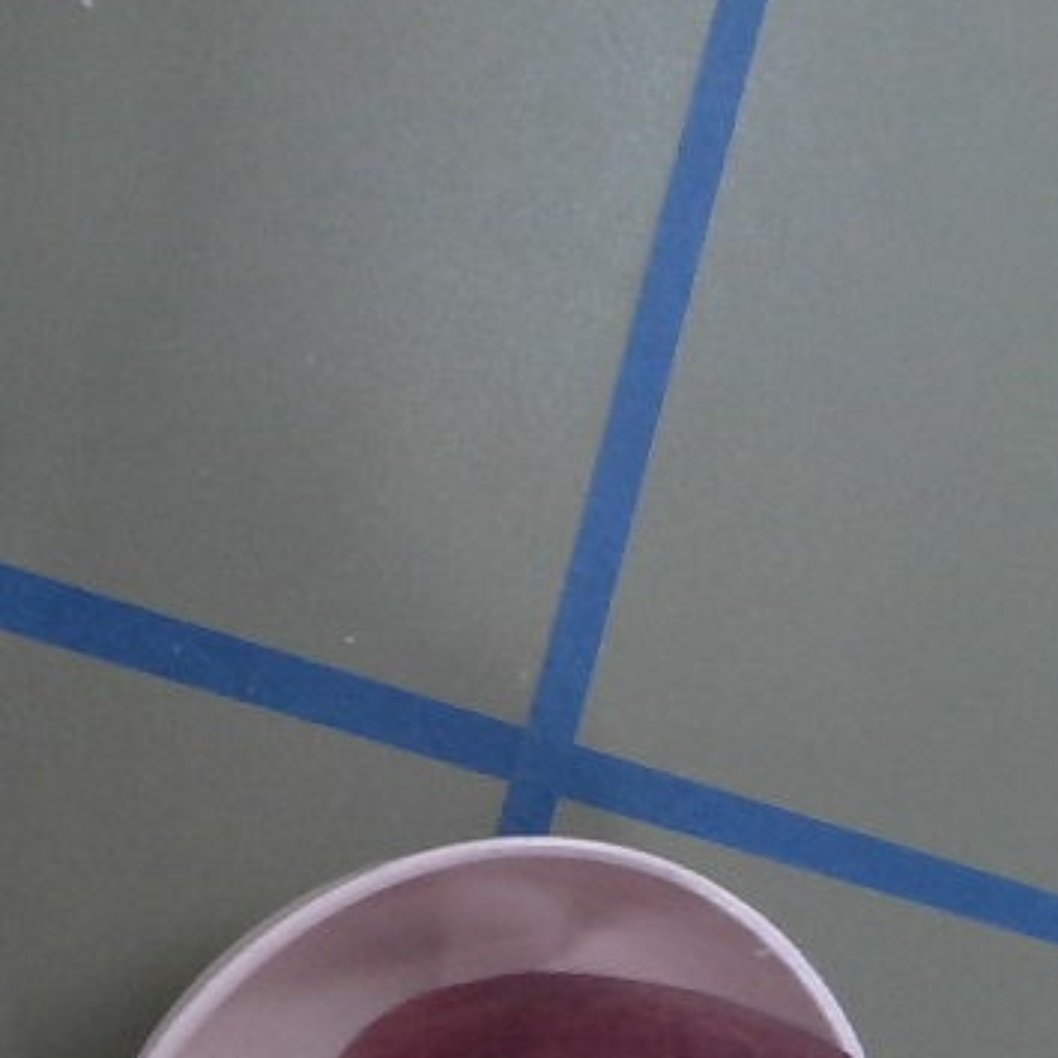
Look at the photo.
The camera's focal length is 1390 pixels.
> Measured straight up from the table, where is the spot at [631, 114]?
Its height is 0.0 cm.
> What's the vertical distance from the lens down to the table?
It's 22.8 cm up.
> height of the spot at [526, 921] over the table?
It's 1.9 cm up.
